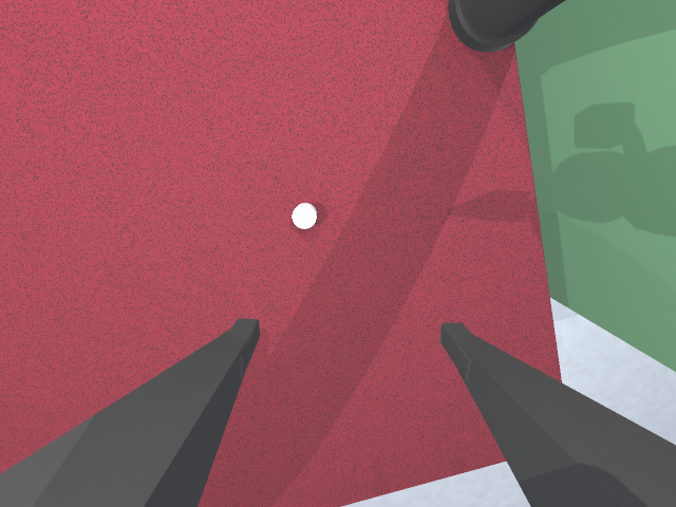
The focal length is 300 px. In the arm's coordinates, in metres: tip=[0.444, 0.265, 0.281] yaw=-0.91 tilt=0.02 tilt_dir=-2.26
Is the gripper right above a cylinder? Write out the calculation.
Cylinder: at (304, 216)
Spot straight below the gripper: (335, 218)
Offset right in the image ≈ -0.035 m
Offset up in the image ≈ 0.006 m
Image right, in the arm's axes = (cos(yaw), sin(yaw)) = (cos(-0.91), sin(-0.91)) = (0.614, -0.790)
Image up, in the arm's axes = (-sin(yaw), cos(yaw)) = (0.790, 0.614)
Move = offset right × image right + offset up × image up = -0.035 × (0.614, -0.790) + 0.006 × (0.790, 0.614) = (-0.017, 0.031) m
Target = tip + move = (0.444, 0.265) + (-0.017, 0.031) = (0.427, 0.296) m
Length of the move = √((-0.017)² + 0.031²) = 0.035 m
Lined up (within 0.02 m)? 0.035 ≥ 0.02, so no
